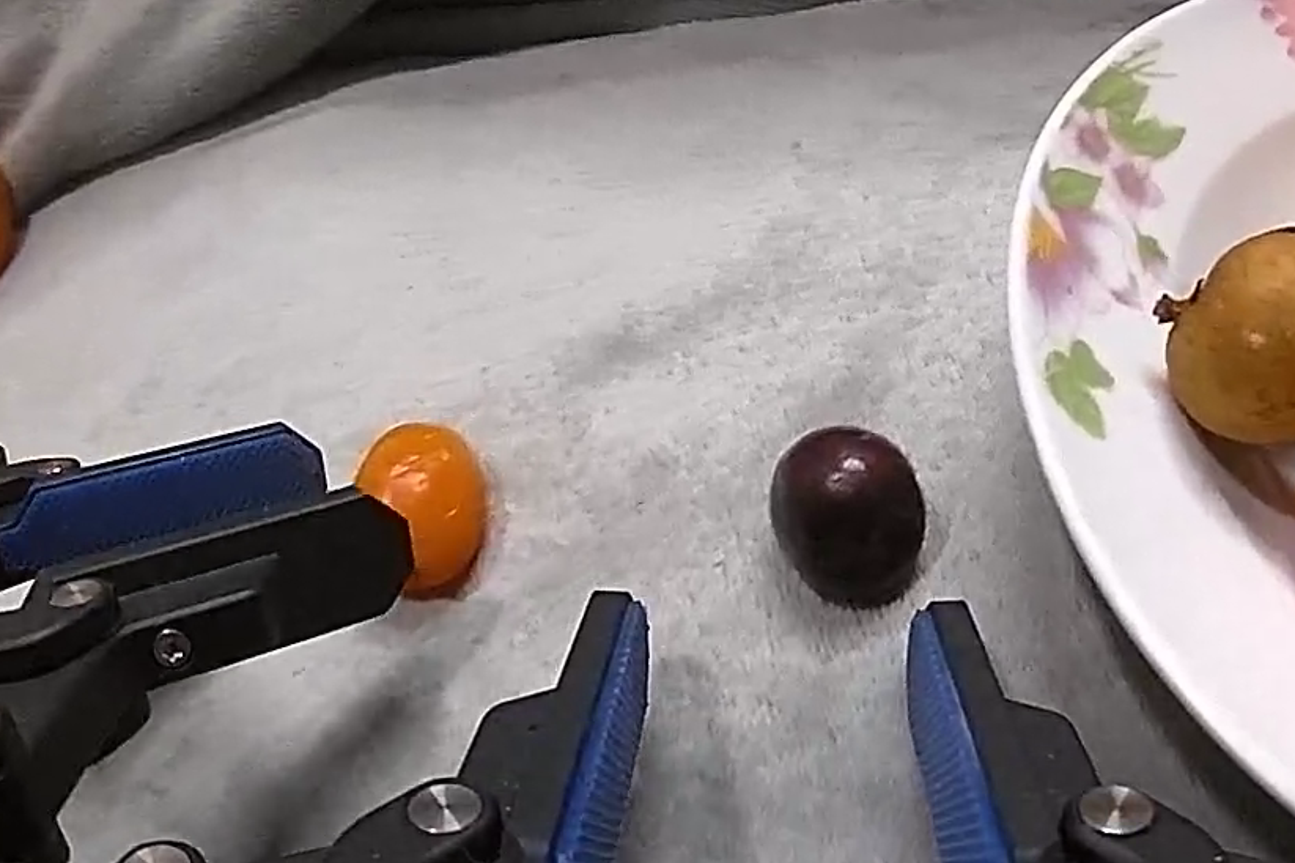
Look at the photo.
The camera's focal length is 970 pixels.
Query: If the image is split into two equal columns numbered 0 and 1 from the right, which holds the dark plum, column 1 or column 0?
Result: column 0
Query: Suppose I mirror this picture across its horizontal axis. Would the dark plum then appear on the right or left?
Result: right
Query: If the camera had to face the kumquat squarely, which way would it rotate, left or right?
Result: left
